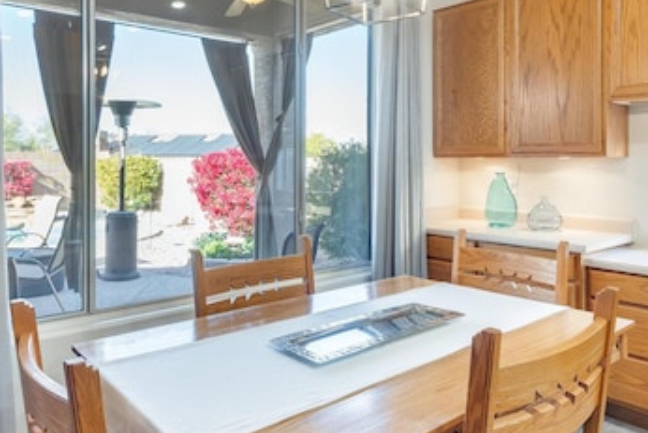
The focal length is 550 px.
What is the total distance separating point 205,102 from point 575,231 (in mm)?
2315

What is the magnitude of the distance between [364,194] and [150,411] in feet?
8.28

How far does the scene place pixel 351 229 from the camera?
141 inches

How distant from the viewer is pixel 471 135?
359cm

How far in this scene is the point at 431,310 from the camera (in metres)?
1.93

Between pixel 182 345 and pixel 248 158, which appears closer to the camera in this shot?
pixel 182 345

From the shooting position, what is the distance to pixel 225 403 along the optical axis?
50.2 inches

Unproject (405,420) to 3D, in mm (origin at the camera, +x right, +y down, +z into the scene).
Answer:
(173, 422, 1191)

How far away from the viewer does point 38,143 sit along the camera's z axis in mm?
2387

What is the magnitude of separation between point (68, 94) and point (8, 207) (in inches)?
21.1

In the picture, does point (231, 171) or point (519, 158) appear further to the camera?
point (519, 158)

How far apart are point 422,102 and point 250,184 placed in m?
1.43

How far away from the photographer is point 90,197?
2.53 meters

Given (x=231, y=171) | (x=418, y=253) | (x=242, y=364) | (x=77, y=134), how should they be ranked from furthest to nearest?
(x=418, y=253) > (x=231, y=171) > (x=77, y=134) > (x=242, y=364)

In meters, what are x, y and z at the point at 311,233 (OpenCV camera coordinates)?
(-0.07, 0.09, 3.34)

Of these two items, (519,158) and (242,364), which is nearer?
(242,364)

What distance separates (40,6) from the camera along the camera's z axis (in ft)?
7.64

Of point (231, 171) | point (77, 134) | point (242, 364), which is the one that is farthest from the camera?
point (231, 171)

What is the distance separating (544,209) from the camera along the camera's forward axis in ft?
11.1

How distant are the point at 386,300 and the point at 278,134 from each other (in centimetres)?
137

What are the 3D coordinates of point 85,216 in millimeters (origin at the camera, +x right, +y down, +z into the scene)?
(-1068, -10, 2528)

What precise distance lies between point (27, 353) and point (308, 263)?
132cm

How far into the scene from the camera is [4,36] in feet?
7.45
